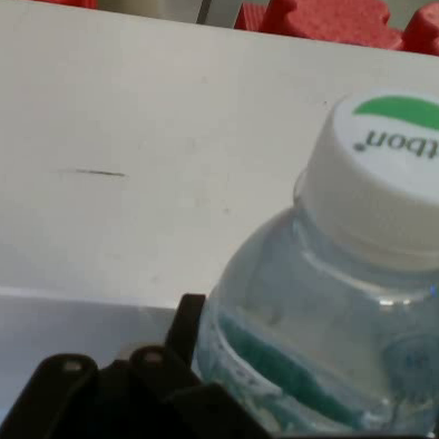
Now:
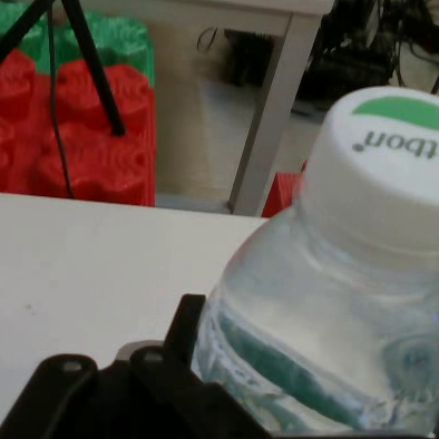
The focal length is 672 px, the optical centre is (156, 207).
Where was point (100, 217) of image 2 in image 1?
[22, 15]
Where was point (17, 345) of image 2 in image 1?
out of view
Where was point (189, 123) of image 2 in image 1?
out of view
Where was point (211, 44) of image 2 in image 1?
out of view
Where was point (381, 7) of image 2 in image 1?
out of view
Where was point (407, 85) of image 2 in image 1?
out of view
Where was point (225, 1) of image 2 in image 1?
out of view
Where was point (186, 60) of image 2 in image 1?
out of view
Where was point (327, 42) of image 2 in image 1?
out of view
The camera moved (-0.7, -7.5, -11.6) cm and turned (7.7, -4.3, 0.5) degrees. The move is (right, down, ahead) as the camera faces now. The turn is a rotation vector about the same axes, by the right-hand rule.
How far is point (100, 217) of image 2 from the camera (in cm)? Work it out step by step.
Match in image 1: (22, 15)
Lens distortion: small
Without the rotation = (22, 15) rotated by (-7.7, 4.3, -0.5) degrees = (76, 112)
Shift in y = 112 − 217 = -105 px
Pixels from centre = 112 − 207 = -95 px
Depth = (focal length × move down − pixels from centre × move ahead) / shift = (672 × (-7.5) − (-95) × (-11.6)) / (-105) = (-5040 − 1102) / (-105) = -6142 / (-105) = 58.5 cm
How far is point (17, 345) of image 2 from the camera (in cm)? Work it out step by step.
Match in image 1: out of view, so can't triangulate
Estimated depth ≈ 47.7 cm
